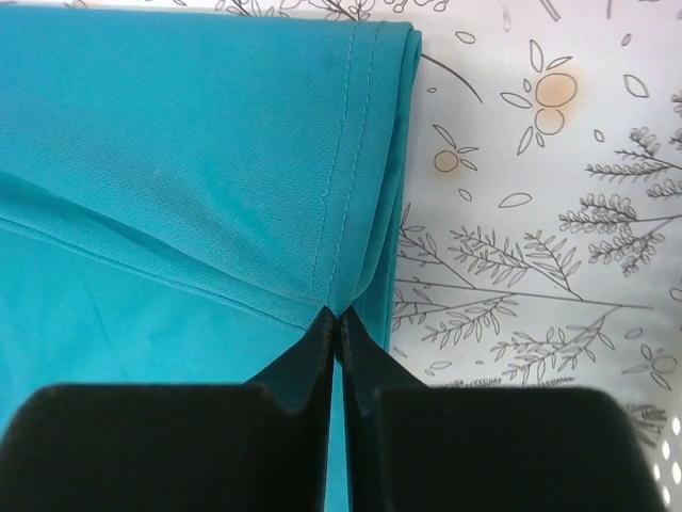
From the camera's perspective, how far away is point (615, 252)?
0.15m

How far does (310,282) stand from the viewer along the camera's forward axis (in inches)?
6.12

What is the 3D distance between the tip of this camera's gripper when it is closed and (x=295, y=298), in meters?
0.03

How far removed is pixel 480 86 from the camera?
0.476 ft

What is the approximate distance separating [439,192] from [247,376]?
0.12 metres

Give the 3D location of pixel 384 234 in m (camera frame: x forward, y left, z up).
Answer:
(0.154, -0.016, 0.010)

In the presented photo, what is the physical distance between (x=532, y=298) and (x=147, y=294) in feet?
0.57

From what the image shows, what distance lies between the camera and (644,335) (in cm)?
15.9

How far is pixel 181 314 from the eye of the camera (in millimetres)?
202

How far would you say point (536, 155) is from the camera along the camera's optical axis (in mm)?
148

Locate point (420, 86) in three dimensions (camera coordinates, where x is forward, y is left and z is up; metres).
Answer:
(0.149, -0.028, 0.062)

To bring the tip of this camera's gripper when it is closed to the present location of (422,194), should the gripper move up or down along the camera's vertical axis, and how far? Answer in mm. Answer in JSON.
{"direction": "up", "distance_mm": 44}

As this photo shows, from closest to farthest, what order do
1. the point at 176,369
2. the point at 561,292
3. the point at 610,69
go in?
the point at 610,69
the point at 561,292
the point at 176,369

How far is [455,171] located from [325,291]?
0.216ft

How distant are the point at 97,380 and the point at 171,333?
6.0 centimetres

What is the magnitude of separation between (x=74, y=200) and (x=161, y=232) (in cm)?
4.5

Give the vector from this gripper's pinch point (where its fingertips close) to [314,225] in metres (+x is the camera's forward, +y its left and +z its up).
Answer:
(0.001, 0.008, 0.032)

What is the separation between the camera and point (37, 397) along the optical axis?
3.4cm

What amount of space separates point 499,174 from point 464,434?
13.8 centimetres

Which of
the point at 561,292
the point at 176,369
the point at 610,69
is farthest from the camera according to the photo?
the point at 176,369

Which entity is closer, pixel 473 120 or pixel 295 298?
pixel 473 120

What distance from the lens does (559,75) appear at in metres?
0.14

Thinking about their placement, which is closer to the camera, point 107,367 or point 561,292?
point 561,292

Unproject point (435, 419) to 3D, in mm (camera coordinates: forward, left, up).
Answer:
(32, -7, -12)

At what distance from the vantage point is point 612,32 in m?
0.13

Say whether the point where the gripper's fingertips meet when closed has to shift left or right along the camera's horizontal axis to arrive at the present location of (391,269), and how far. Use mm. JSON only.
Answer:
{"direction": "right", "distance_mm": 22}

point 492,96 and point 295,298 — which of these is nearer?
point 492,96
